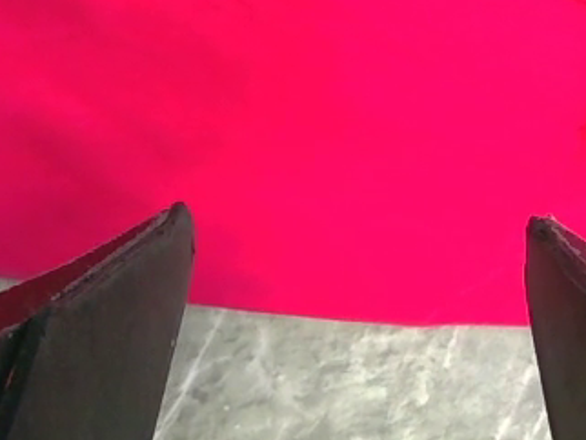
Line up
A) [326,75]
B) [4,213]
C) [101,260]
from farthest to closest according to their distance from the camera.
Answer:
[326,75]
[4,213]
[101,260]

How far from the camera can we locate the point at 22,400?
8.9cm

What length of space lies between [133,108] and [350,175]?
98 millimetres

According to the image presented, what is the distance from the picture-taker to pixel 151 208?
26.7 cm

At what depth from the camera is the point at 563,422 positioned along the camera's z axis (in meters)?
0.118

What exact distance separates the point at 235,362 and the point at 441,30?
17.3 cm

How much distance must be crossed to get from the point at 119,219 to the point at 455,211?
0.164 metres

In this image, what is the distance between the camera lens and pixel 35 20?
0.769 ft

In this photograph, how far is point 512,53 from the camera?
0.349m

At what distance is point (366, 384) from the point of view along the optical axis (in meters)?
0.343

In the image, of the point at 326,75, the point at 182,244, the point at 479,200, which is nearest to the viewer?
the point at 182,244

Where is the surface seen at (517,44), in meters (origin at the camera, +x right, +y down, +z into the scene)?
(0.115, -0.090, 0.349)

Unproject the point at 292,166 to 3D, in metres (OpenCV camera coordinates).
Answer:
(0.000, -0.022, 0.293)

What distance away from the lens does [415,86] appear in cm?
31.9

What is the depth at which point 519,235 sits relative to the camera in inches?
14.68

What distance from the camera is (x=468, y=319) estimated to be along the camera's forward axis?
364 millimetres

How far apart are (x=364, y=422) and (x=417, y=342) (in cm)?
4.5

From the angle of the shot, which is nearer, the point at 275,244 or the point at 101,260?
the point at 101,260

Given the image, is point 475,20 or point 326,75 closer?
point 326,75

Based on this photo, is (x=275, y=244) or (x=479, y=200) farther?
(x=479, y=200)

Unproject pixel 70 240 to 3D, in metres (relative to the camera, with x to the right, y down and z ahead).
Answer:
(-0.074, 0.006, 0.253)

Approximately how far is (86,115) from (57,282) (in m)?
0.151

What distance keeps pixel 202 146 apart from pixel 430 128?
11.4 cm
